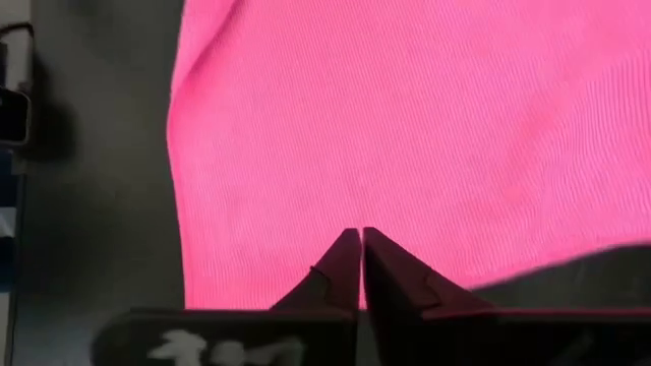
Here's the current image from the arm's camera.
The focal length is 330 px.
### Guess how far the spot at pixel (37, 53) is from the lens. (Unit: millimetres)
272 millimetres

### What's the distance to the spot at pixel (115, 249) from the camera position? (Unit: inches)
9.3 inches

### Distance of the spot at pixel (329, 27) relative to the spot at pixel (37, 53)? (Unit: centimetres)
24.9 centimetres

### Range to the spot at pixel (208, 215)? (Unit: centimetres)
21.5 centimetres

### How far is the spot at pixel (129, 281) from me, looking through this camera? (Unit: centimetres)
23.1 centimetres

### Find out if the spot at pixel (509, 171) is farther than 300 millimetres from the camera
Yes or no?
no

